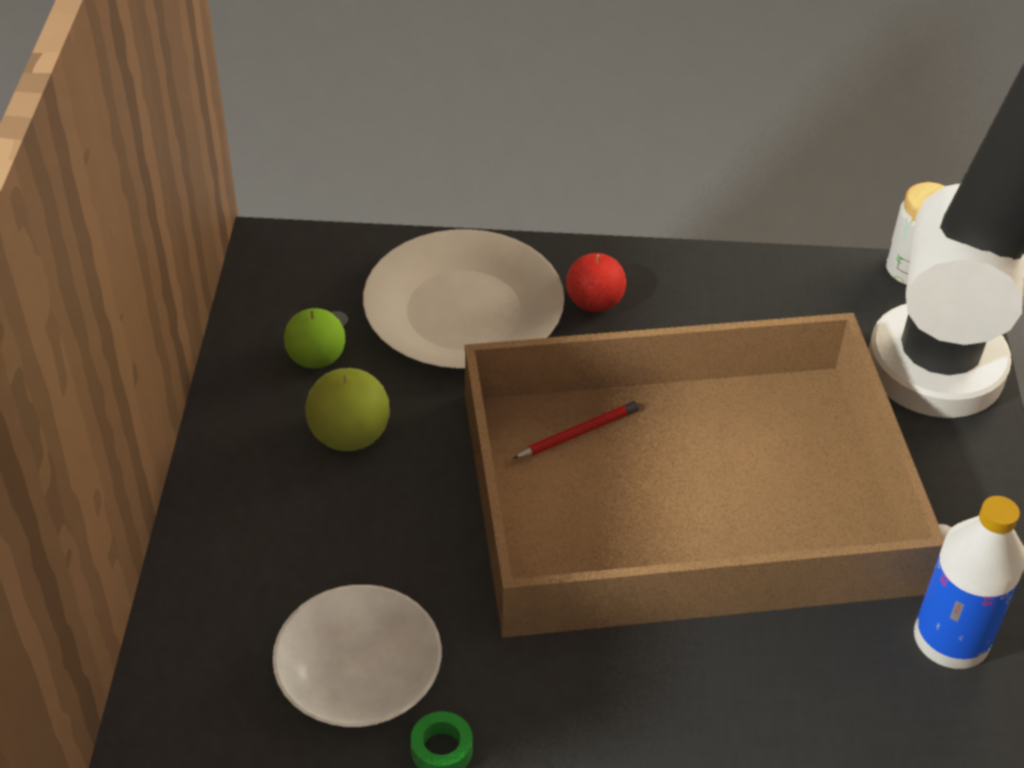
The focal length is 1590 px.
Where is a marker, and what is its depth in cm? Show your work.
Position in the image: (579, 430)
Edge pixels: (513, 458), (637, 405)
Apparent size = sqrt((637 - 513)**2 + (458 - 405)**2) = 135 px
Physical size ~ 14.3 cm
Distance from the camera = focal length * physical size / apparent size = 1590 * 14.3 / 135 = 168.4 cm
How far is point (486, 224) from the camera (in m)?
3.08
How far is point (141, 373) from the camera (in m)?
1.44
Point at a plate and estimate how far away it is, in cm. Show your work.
Position in the image: (461, 294)
Edge pixels: (372, 327), (548, 263)
Apparent size = sqrt((548 - 372)**2 + (327 - 263)**2) = 187 px
Physical size ~ 21.2 cm
Distance from the camera = focal length * physical size / apparent size = 1590 * 21.2 / 187 = 180.3 cm
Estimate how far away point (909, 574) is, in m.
1.45
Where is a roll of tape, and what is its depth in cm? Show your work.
Position in the image: (441, 727)
Edge pixels: (411, 740), (471, 740)
Apparent size = 471 - 411 = 60 px
Physical size ~ 5.1 cm
Distance from the camera = focal length * physical size / apparent size = 1590 * 5.1 / 60 = 135.1 cm
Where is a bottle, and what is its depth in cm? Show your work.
Position in the image: (971, 586)
Edge pixels: (935, 567), (1012, 595)
Apparent size = sqrt((1012 - 935)**2 + (595 - 567)**2) = 82 px
Physical size ~ 6.7 cm
Distance from the camera = focal length * physical size / apparent size = 1590 * 6.7 / 82 = 129.9 cm
